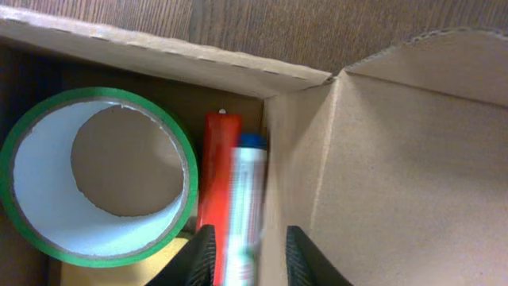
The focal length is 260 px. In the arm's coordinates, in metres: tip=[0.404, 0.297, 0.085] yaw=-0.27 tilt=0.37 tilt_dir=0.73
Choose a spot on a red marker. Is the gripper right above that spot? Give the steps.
Red marker: at (216, 183)
Where the gripper would land: (231, 191)
Error right in the image ≈ -0.009 m
Error up in the image ≈ 0.005 m
Image right, in the arm's axes = (cos(yaw), sin(yaw)) = (cos(-0.27), sin(-0.27)) = (0.964, -0.267)
Image up, in the arm's axes = (-sin(yaw), cos(yaw)) = (0.267, 0.964)
Move = error right × image right + error up × image up = -0.009 × (0.964, -0.267) + 0.005 × (0.267, 0.964) = (-0.007, 0.007) m
Target = tip + move = (0.404, 0.297) + (-0.007, 0.007) = (0.397, 0.304) m
Length of the move = √((-0.007)² + 0.007²) = 0.010 m
Lined up (within 0.02 m)? 0.010 < 0.02, so yes
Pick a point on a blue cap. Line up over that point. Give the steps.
Blue cap: at (252, 141)
Where the gripper would land: (231, 191)
Error right in the image ≈ 0.013 m
Error up in the image ≈ 0.028 m
Image right, in the arm's axes = (cos(yaw), sin(yaw)) = (cos(-0.27), sin(-0.27)) = (0.964, -0.267)
Image up, in the arm's axes = (-sin(yaw), cos(yaw)) = (0.267, 0.964)
Move = error right × image right + error up × image up = 0.013 × (0.964, -0.267) + 0.028 × (0.267, 0.964) = (0.020, 0.024) m
Target = tip + move = (0.404, 0.297) + (0.020, 0.024) = (0.424, 0.321) m
Length of the move = √(0.020² + 0.024²) = 0.031 m
Already lined up (within 0.02 m)? 0.031 ≥ 0.02, so no
